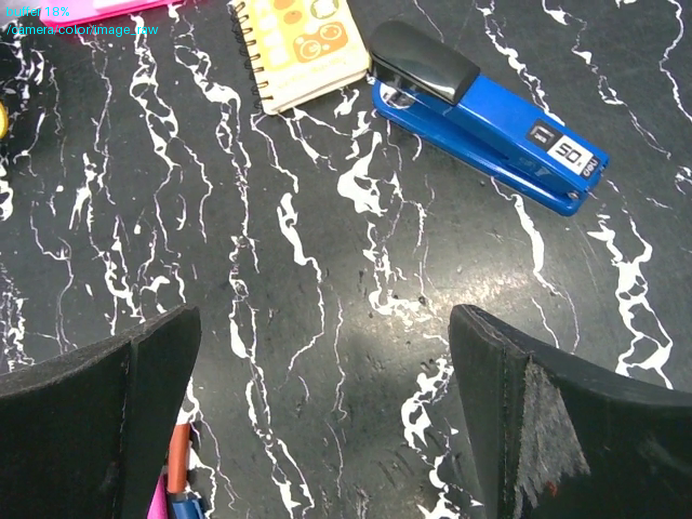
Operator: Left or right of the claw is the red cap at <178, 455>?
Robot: left
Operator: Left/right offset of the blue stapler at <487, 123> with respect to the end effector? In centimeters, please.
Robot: right: 8.5 centimeters
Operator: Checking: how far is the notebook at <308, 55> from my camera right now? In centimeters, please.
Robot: 30.0 centimeters
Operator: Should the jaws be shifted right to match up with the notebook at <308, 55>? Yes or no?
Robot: no
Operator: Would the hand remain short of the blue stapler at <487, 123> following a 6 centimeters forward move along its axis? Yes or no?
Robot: yes
